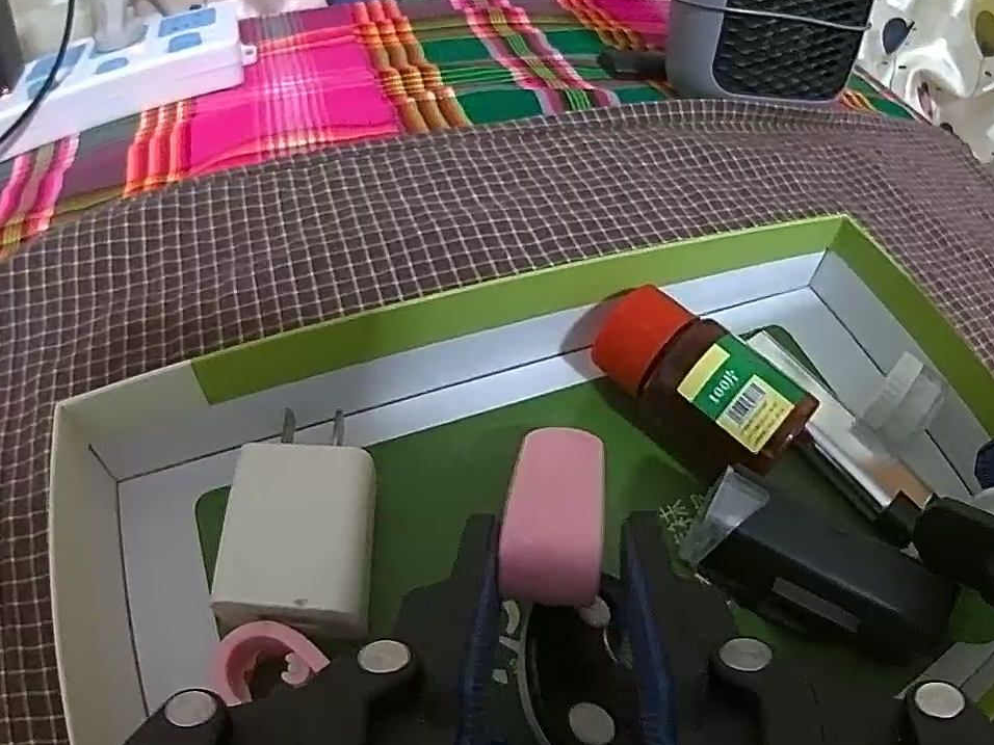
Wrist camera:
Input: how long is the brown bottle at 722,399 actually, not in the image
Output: Approximately 5.6 cm
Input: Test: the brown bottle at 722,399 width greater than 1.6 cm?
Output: Yes
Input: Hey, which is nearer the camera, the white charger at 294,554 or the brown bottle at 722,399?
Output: The white charger
